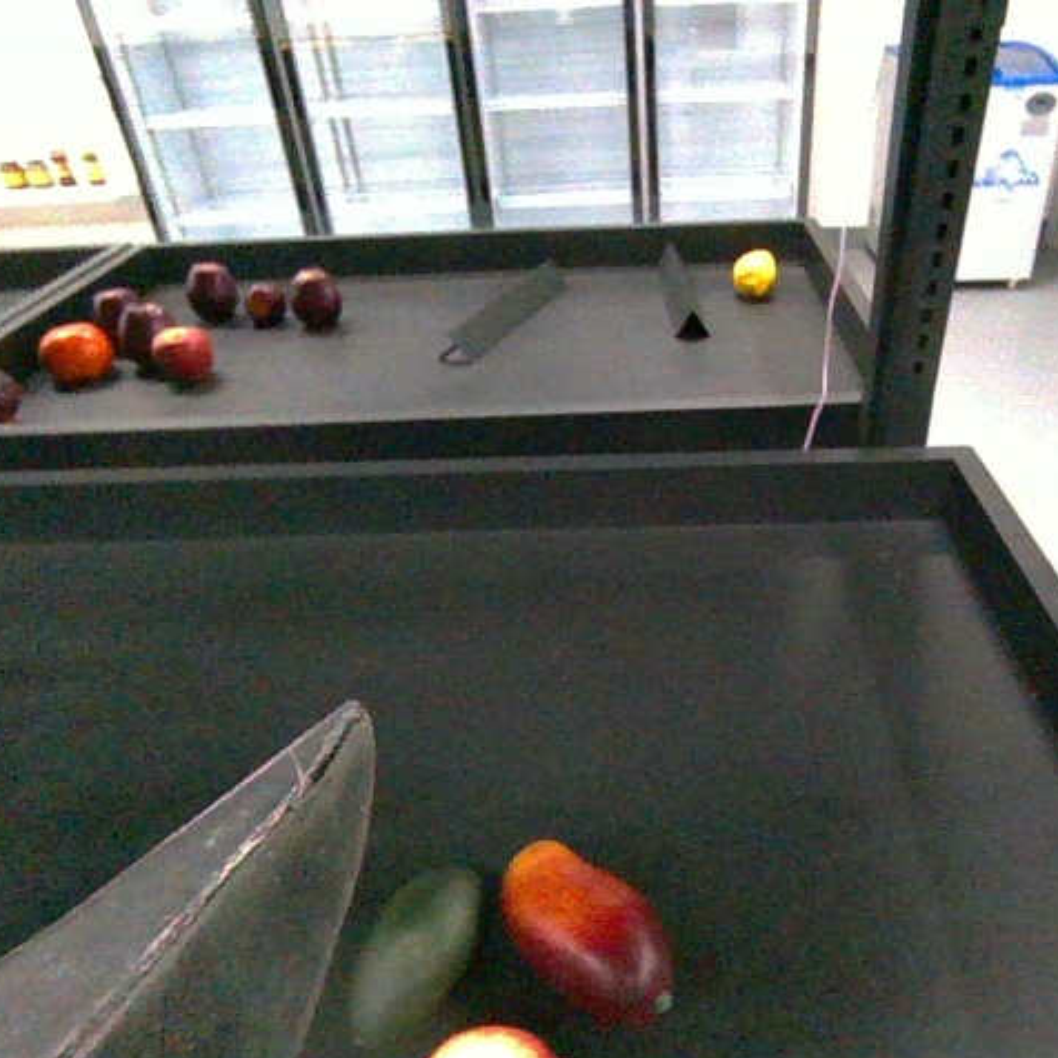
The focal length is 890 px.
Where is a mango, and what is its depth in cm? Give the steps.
Pixel: (587, 930)
Edge pixels: (508, 867), (670, 1002)
Size in pixels = √((670 − 508)² + (1002 − 867)²) = 211 px
True size ≈ 11.6 cm
Distance from the camera = focal length × true size / size in pixels = 890 × 11.6 / 211 = 48.9 cm
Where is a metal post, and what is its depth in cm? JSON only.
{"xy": [930, 225], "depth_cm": 74.4}
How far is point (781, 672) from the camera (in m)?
0.702
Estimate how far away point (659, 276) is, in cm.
150.4
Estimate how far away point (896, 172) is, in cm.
73.5
